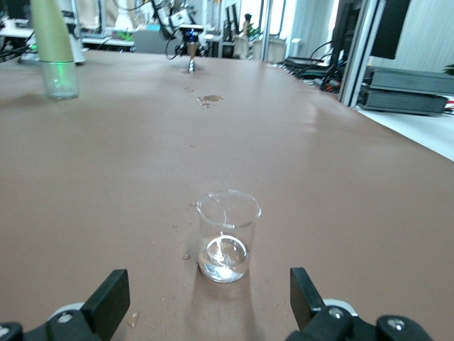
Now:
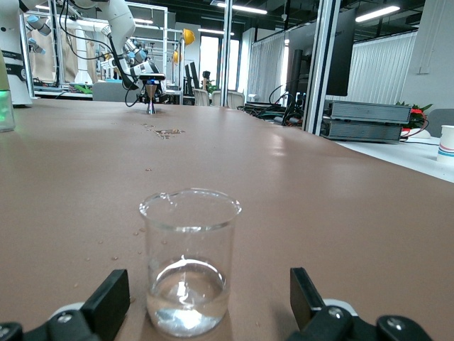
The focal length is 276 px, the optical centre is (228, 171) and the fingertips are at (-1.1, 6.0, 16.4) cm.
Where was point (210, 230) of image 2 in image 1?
[239, 227]
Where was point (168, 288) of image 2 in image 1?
[212, 253]
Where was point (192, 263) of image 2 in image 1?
[227, 238]
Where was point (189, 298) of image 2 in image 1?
[224, 261]
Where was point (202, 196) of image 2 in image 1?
[235, 197]
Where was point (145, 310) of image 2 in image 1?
[197, 263]
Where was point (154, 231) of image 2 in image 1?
[205, 222]
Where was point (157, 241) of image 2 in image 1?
[207, 227]
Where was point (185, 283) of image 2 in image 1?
[222, 249]
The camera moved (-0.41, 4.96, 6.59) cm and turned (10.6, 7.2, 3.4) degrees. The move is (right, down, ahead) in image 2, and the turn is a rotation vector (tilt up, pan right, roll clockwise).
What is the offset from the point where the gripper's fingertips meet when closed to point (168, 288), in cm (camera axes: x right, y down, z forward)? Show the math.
Match in image 1: (212, 253)
Lens distortion: small
Without the rotation = (212, 253) rotated by (-10.6, -7.2, -3.4) degrees = (181, 316)
Parallax in y = 316 - 288 = 28 px
Pixels from centre = 316 - 171 = 145 px
Depth = (focal length * move down - pixels from centre * move ahead) / parallax = (276 * 4.96 - 145 * 6.59) / 28 = (1368.96 - 955.55) / 28 = 413.41 / 28 = 14.8 cm
Right of the camera = (x - centre x) * depth / focal length = (168 - 228) * 14.8 / 276 = -3.2 cm
Down from the camera = (y - centre y) * depth / focal length = (288 - 171) * 14.8 / 276 = 6.3 cm
Offset = (right, down, depth) - fingertips = (-3.2, 6.3, 14.8) - (-1.1, 6.0, 16.4) = (-2.1, 0.3, -1.6) cm
Would closing now pinch that exact spot? maybe
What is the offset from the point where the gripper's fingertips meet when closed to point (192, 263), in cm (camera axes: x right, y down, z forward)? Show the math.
Match in image 1: (227, 238)
Lens distortion: small
Without the rotation = (227, 238) rotated by (-10.6, -7.2, -3.4) degrees = (197, 297)
Parallax in y = 297 - 263 = 34 px
Pixels from centre = 297 - 171 = 126 px
Depth = (focal length * move down - pixels from centre * move ahead) / parallax = (276 * 4.96 - 126 * 6.59) / 34 = (1368.96 - 830.34) / 34 = 538.62 / 34 = 15.8 cm
Right of the camera = (x - centre x) * depth / focal length = (192 - 228) * 15.8 / 276 = -2.1 cm
Down from the camera = (y - centre y) * depth / focal length = (263 - 171) * 15.8 / 276 = 5.3 cm
Offset = (right, down, depth) - fingertips = (-2.1, 5.3, 15.8) - (-1.1, 6.0, 16.4) = (-1.0, -0.7, -0.6) cm
Would closing now pinch that exact spot? yes
